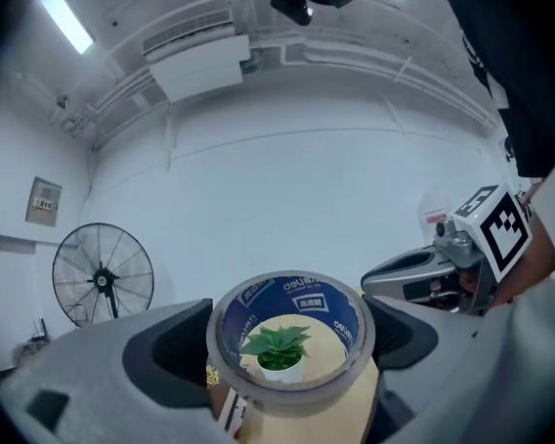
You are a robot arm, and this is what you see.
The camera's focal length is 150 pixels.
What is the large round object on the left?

A black fan.

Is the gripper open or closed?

It is partly open, with its fingers closed around a round object.

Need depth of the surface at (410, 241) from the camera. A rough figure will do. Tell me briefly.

The surface at (410, 241) lies at roughly 99 cm from the camera.

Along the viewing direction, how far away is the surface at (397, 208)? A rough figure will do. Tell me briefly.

The surface at (397, 208) sits 106 cm from the camera.

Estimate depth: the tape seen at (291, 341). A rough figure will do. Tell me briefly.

In this image, the depth of the tape seen at (291, 341) is roughly 28 cm.

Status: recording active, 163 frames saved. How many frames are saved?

163 frames are saved.

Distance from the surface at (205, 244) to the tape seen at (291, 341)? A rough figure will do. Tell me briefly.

The distance of the tape seen at (291, 341) from the surface at (205, 244) is about 98 cm.

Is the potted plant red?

No, it's green.

